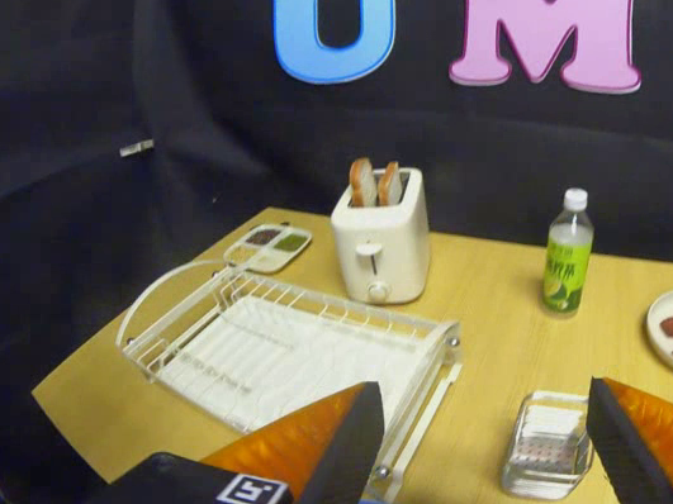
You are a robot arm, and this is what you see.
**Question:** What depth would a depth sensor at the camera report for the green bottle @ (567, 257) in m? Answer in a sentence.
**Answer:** The distance from the camera to the green bottle @ (567, 257) is 0.470 meters.

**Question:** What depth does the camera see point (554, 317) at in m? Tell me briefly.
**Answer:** The distance between the lens and point (554, 317) is 0.532 meters.

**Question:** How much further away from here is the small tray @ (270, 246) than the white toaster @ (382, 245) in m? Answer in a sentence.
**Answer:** The distance from the camera to the small tray @ (270, 246) exceeds that to the white toaster @ (382, 245) by 0.269 meters.

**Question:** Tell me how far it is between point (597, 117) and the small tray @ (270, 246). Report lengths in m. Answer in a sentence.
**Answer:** The distance separating point (597, 117) and the small tray @ (270, 246) is roughly 0.684 meters.

